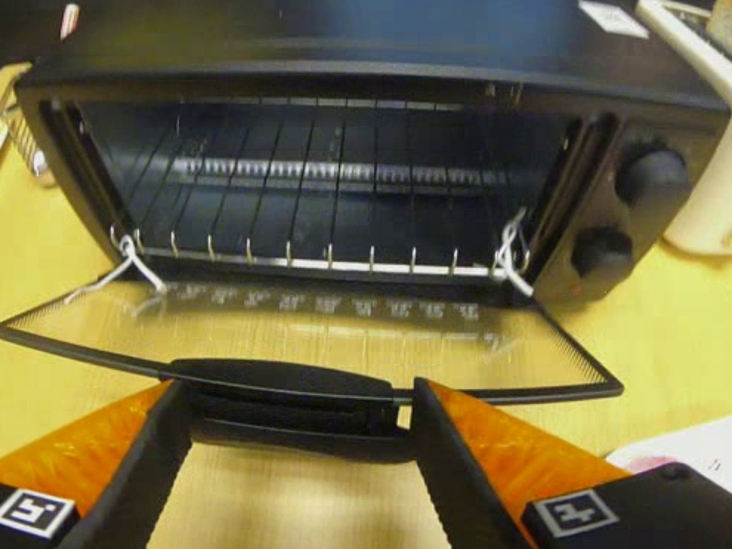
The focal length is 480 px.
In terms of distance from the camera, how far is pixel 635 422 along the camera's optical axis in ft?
0.815

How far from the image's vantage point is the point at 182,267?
274 mm

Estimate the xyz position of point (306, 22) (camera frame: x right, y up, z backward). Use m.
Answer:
(-0.024, 0.125, -0.180)

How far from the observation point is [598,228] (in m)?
0.230

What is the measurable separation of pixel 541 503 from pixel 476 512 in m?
0.017

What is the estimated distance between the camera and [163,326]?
28.4 centimetres

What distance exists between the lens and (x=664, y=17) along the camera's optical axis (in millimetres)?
301

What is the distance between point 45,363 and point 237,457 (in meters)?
0.143

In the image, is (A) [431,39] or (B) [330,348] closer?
(A) [431,39]

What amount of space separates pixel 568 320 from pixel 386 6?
0.815 feet

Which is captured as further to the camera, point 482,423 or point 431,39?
point 431,39

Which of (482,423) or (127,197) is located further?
(127,197)

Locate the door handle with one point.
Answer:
(300, 388)

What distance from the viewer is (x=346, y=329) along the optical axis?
29.2 centimetres

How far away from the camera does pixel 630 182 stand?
0.628 ft

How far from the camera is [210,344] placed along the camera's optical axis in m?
0.278

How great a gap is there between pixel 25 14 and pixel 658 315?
81.6 cm

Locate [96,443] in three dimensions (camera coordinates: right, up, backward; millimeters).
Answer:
(-65, -53, -100)
